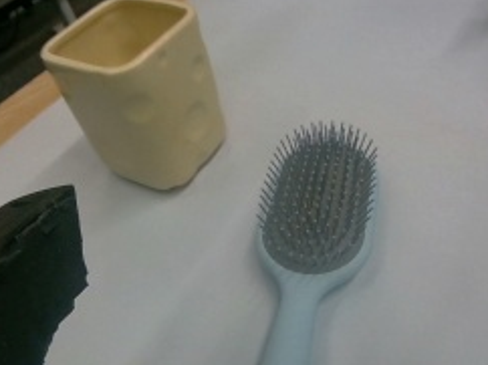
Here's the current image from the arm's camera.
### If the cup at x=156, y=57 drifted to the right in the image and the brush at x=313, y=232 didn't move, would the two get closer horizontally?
yes

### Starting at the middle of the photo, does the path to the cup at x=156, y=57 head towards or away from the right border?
away from

